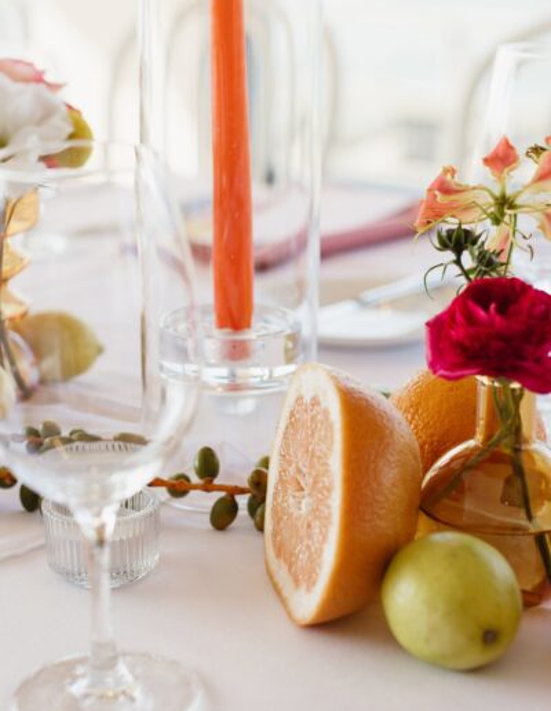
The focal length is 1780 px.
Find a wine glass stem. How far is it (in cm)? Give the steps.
Position in the image: (101, 593)
Opposite edges: (97, 514), (106, 693)
Size in the image = sqrt((106 - 97)**2 + (693 - 514)**2) = 179 px
Real size ~ 7.7 cm
Distance from the camera = focal length * real size / size in the image = 1780 * 7.7 / 179 = 76.6 cm
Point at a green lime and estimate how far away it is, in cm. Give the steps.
Position in the image: (452, 601)
Opposite edges: (396, 555), (508, 645)
Size in the image = sqrt((508 - 396)**2 + (645 - 555)**2) = 144 px
Real size ~ 6.2 cm
Distance from the camera = focal length * real size / size in the image = 1780 * 6.2 / 144 = 76.6 cm
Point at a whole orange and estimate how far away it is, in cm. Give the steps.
Position in the image: (440, 414)
Opposite edges: (390, 397), (543, 438)
Size in the image = sqrt((543 - 390)**2 + (438 - 397)**2) = 158 px
Real size ~ 7.7 cm
Distance from the camera = focal length * real size / size in the image = 1780 * 7.7 / 158 = 86.7 cm
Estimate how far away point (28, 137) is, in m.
0.888
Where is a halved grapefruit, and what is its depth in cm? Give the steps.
Position in the image: (336, 495)
Opposite edges: (325, 619), (347, 379)
Size in the image = sqrt((347 - 325)**2 + (619 - 379)**2) = 241 px
Real size ~ 10.9 cm
Distance from the camera = focal length * real size / size in the image = 1780 * 10.9 / 241 = 80.5 cm
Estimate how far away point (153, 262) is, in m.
0.737
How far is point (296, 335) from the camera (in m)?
0.981
